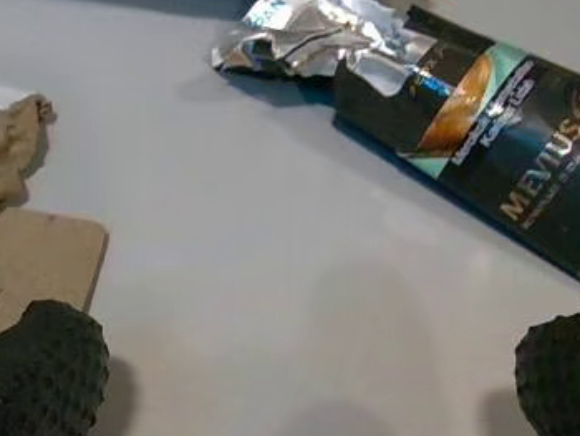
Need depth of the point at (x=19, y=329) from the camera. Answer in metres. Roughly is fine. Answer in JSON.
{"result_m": 0.08}
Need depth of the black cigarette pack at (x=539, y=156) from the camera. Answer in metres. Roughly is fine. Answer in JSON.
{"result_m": 0.16}
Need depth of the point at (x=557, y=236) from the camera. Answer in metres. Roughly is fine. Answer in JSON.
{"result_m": 0.16}
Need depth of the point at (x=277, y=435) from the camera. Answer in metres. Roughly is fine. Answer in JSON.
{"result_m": 0.11}
